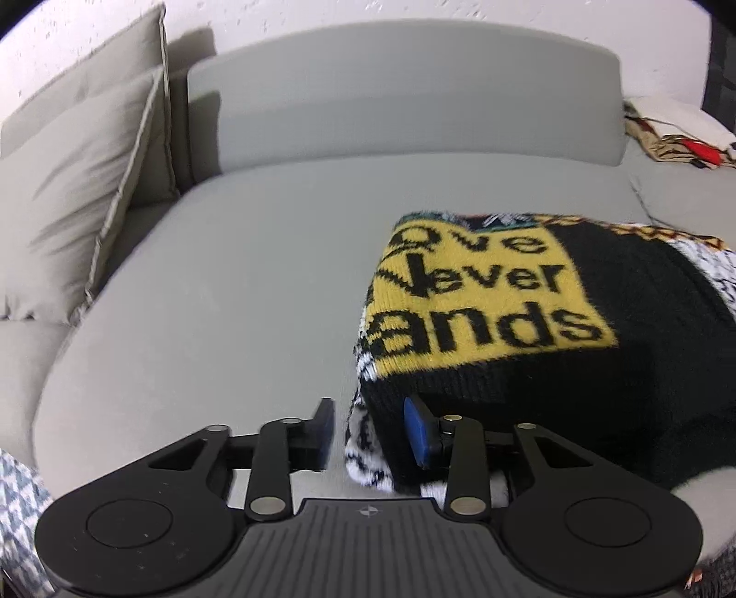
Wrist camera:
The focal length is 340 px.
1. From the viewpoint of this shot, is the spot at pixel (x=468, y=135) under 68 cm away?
yes
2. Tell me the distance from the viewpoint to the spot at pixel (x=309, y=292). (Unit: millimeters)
344
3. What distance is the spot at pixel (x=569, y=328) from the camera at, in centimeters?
16.4
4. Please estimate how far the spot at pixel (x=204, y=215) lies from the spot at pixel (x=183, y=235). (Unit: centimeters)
5.5
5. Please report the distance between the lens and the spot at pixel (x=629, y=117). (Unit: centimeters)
39.4
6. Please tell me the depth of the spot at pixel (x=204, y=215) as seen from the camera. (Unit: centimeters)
50.2
